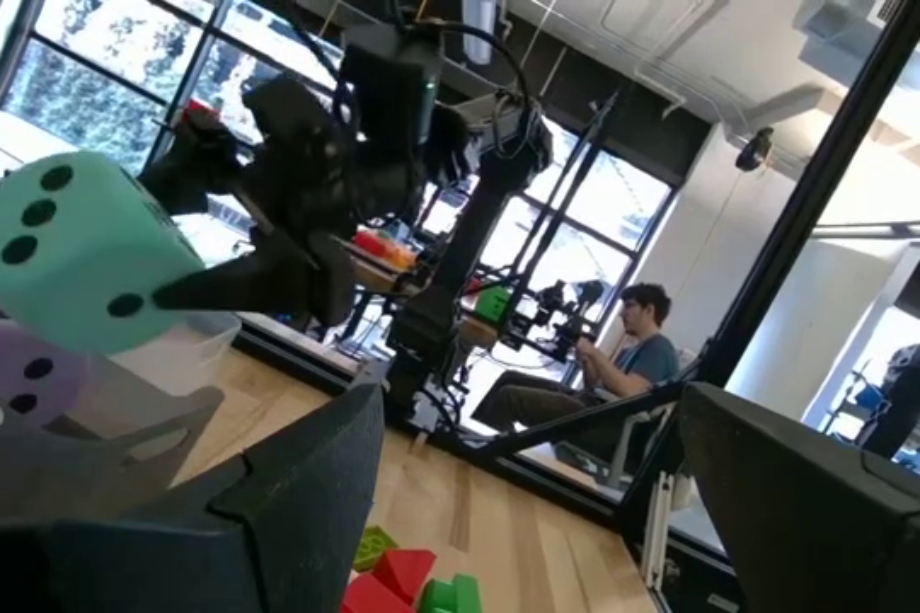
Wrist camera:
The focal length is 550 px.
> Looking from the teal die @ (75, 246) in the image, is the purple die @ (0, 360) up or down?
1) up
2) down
2
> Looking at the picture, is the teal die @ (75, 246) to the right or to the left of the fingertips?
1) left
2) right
1
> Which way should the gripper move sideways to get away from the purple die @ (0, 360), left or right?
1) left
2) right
2
